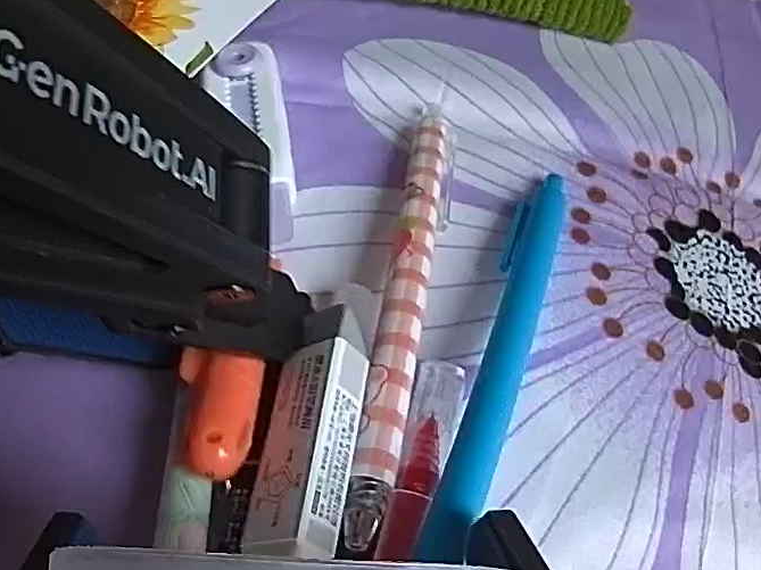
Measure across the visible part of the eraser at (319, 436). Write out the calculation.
Real size ≈ 1.7 cm
Edges: (267, 426), (355, 443)
Size in the image = √((355 - 267)² + (443 - 426)²) = 90 px
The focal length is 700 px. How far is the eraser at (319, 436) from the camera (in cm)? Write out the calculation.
Depth = focal length × real size / size in the image = 700 × 1.7 / 90 = 13.2 cm
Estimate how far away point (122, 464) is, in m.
0.16
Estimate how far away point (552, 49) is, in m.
0.23
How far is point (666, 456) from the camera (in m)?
0.15
